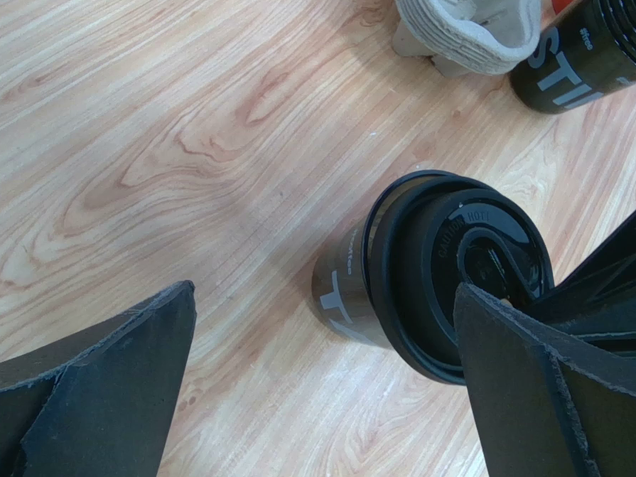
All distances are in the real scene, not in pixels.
**I'd like to know the distance between pixel 271,368 and pixel 594,397.**
about 20.5 cm

**For this image, determine the depth of the takeout coffee at 441,272.**
about 17.9 cm

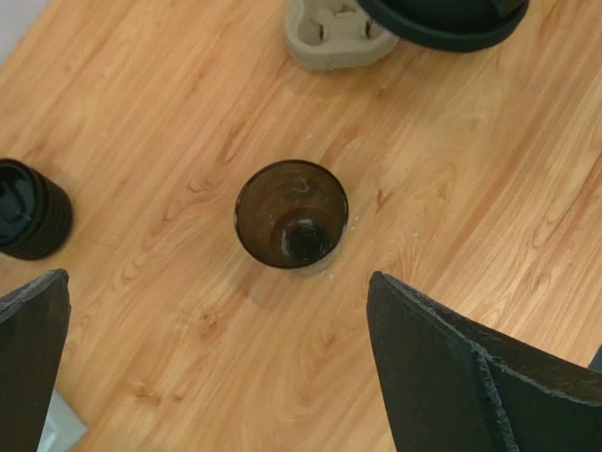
**I'd like to know the distance between the cardboard cup tray at 327,21 and pixel 395,418.**
about 48.4 cm

**For this image, determine the depth of pixel 283,350.**
about 47.8 cm

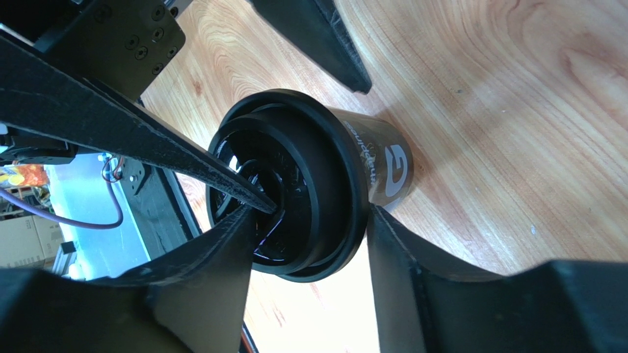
**I'd like to know the distance between the lid at 295,169 and pixel 243,188.**
about 2.2 cm

**For this image, determine the depth of pixel 217,330.**
about 9.0 cm

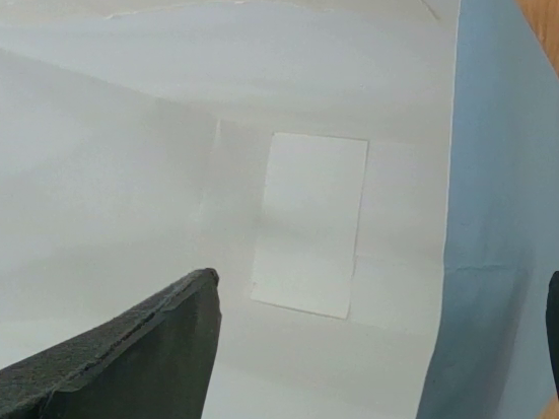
**I'd like to know the distance between pixel 108,334 and pixel 175,299.**
about 1.9 cm

**For this image, determine the depth of pixel 284,294.**
about 41.1 cm

